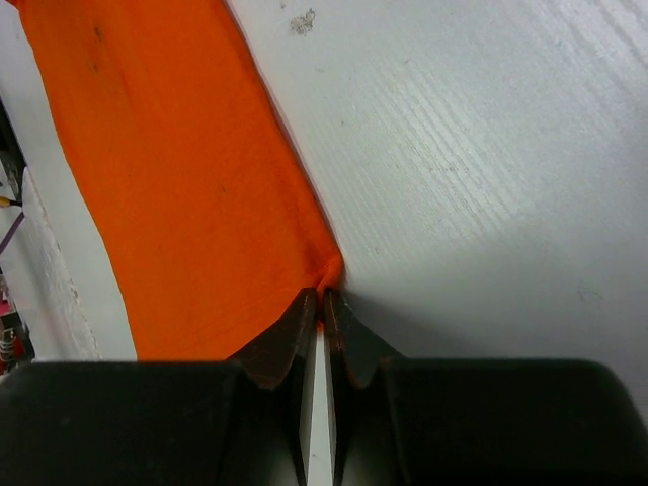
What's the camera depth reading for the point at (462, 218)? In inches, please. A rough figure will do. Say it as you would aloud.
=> four inches
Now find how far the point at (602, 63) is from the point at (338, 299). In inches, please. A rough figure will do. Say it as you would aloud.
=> four inches
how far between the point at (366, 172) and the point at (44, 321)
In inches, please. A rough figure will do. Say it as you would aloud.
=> twenty-four inches
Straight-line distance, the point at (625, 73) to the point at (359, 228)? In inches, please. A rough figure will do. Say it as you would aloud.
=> three inches
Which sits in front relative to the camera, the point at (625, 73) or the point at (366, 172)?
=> the point at (625, 73)
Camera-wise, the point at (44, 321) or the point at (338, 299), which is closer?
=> the point at (338, 299)
